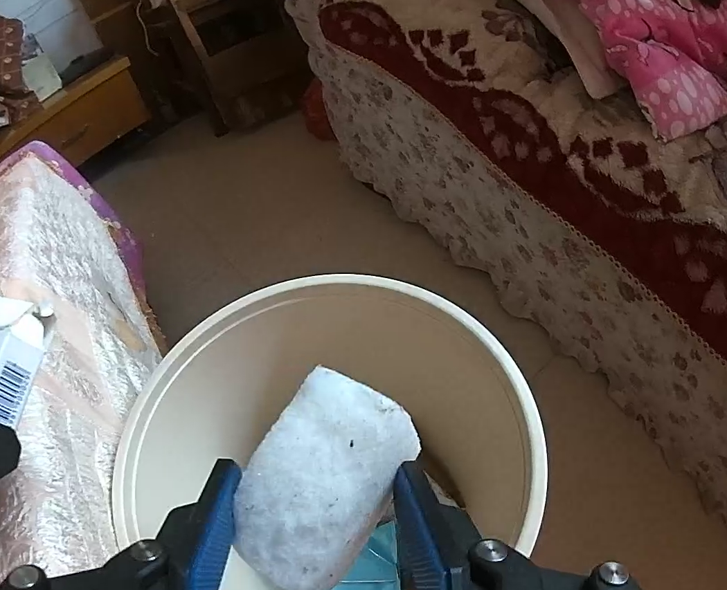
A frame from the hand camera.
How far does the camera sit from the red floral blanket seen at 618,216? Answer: 0.339 m
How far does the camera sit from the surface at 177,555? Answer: 0.065 m
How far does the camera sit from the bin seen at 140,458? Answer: 0.237 m
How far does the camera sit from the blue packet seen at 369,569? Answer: 0.313 m
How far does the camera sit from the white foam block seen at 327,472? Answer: 0.096 m
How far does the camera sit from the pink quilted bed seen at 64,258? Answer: 0.376 m
